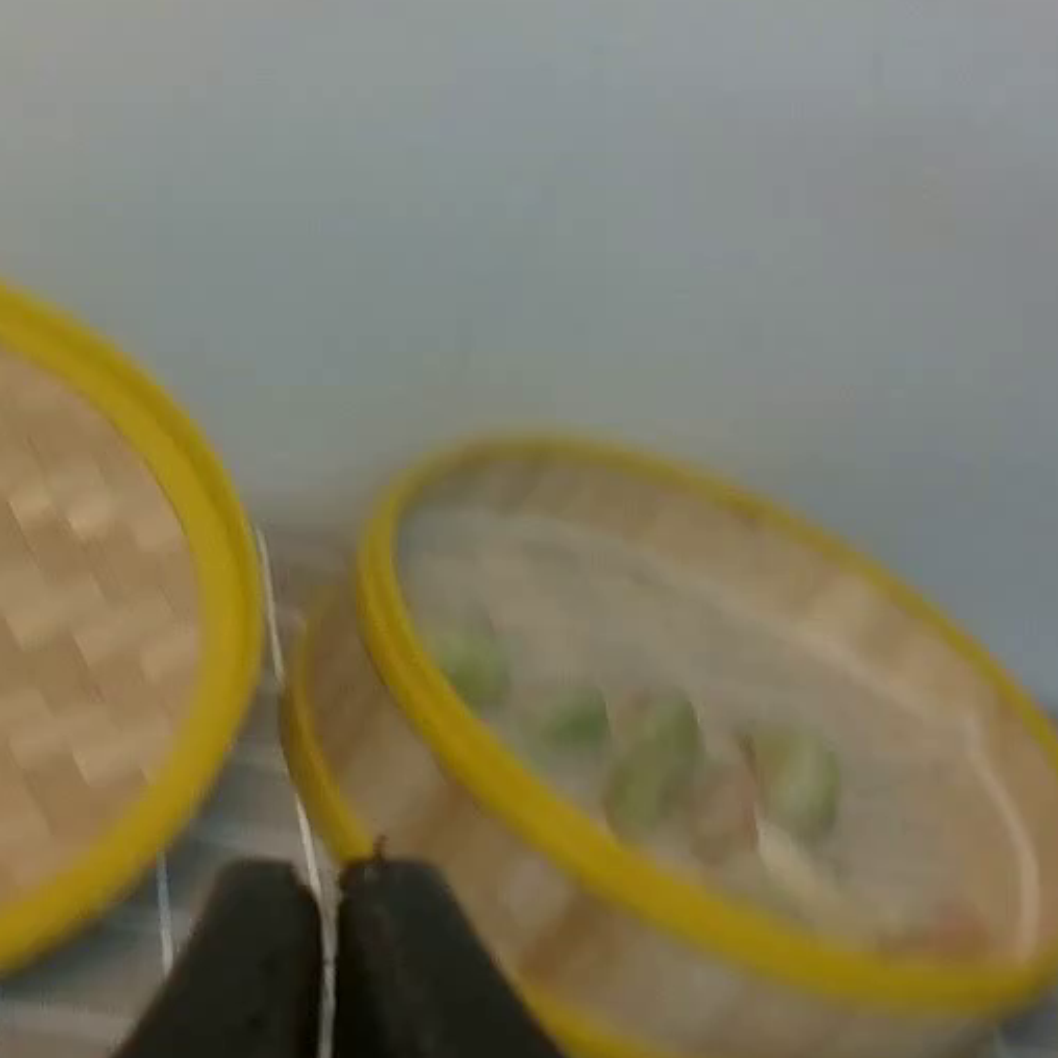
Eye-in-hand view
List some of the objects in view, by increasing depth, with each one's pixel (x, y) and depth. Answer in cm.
1. green vegetable: [475, 661]; 59.0 cm
2. green vegetable: [577, 719]; 59.2 cm
3. green vegetable: [665, 752]; 59.7 cm
4. green vegetable: [798, 775]; 60.0 cm

